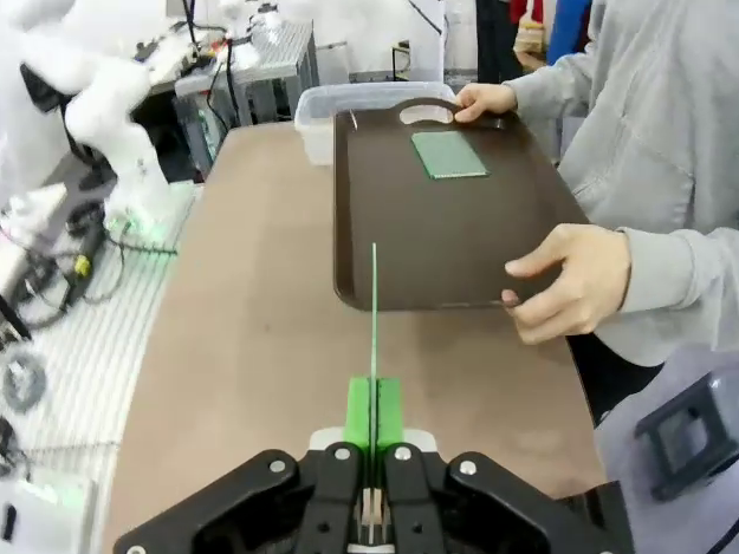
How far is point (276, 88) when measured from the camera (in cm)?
230.5

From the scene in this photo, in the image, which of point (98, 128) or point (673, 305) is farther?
point (98, 128)

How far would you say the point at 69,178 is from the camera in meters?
2.68

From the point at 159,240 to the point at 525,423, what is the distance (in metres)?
0.86

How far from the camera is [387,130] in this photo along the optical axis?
601 millimetres

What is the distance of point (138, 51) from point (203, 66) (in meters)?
0.82

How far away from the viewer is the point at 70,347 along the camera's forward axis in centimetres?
71.7

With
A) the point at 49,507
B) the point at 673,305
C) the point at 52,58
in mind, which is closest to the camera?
the point at 673,305

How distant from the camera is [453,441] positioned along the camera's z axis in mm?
451

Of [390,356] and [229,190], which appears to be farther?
[229,190]

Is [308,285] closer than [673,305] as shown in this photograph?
No

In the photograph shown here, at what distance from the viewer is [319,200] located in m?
0.77

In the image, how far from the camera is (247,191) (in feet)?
2.62

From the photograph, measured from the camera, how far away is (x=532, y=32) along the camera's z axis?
2.59 meters

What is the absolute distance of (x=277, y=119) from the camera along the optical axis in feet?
7.90

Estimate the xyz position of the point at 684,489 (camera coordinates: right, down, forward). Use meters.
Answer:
(1.056, 0.699, 0.996)

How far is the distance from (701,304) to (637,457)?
126.7cm

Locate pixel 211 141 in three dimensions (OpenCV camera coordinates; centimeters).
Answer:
(-84.9, -73.6, 208.9)

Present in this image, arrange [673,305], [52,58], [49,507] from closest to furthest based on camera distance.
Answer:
[673,305] → [49,507] → [52,58]

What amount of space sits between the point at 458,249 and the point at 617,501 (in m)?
0.32

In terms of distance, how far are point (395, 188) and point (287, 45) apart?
1875 millimetres

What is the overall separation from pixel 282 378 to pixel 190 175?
208.1 centimetres

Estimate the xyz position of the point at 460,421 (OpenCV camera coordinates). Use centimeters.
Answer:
(10.7, 16.8, 46.7)
